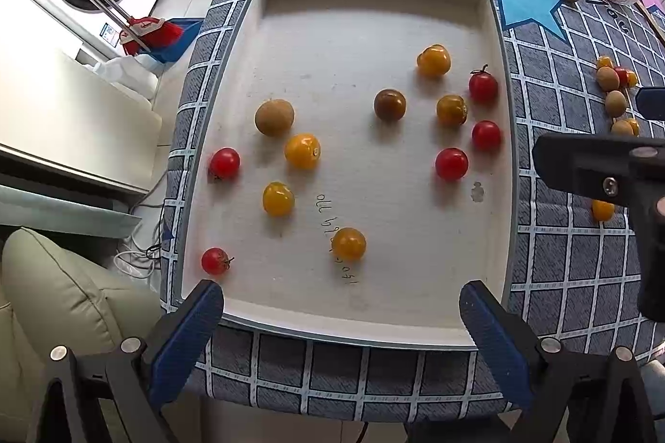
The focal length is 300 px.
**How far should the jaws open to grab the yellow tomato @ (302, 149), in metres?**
About 0.024 metres.

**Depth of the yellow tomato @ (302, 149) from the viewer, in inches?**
Approximately 7.4 inches.

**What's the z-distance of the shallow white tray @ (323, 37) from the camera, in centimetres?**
The shallow white tray @ (323, 37) sits about 22.6 centimetres away.

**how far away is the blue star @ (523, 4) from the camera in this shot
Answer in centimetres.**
I'd say 21.9 centimetres.

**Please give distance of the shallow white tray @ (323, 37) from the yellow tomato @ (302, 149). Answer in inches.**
~4.5 inches

